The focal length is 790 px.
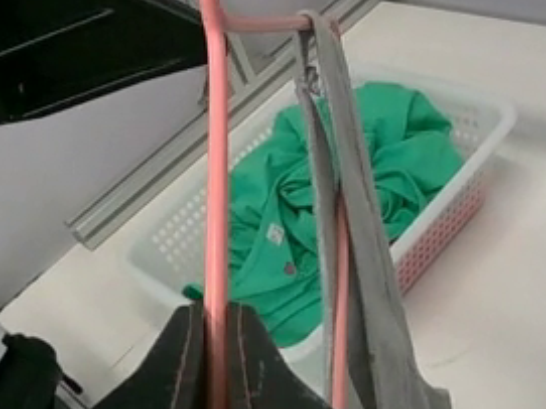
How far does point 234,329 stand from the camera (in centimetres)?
12.6

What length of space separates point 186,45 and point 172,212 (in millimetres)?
572

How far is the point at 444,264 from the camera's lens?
2.530ft

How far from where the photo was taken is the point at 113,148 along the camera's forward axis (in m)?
1.040

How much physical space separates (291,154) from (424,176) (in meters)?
0.132

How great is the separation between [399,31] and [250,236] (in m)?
0.483

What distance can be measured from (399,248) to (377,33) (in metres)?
0.524

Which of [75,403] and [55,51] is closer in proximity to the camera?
[55,51]

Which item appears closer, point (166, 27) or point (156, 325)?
point (166, 27)

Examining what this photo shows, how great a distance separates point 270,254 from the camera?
711 mm

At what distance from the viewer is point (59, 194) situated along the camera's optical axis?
3.307 ft

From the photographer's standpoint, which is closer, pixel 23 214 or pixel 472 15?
pixel 23 214

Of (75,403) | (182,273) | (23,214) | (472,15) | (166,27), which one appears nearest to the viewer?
(166,27)

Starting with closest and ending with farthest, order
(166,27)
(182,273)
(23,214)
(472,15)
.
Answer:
(166,27) → (182,273) → (23,214) → (472,15)

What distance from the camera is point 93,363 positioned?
82.7cm

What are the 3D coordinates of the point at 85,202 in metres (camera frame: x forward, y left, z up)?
(1.039, 0.252, 0.002)

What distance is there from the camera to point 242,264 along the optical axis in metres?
0.730

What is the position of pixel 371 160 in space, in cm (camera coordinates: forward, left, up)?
(75.2, -9.2, 4.1)

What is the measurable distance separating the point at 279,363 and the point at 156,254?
69.9cm

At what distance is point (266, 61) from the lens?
1068mm

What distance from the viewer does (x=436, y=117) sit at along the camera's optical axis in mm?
783

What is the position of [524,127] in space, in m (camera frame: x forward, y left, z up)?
(0.875, -0.272, 0.083)

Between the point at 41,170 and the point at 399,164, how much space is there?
47.6 centimetres
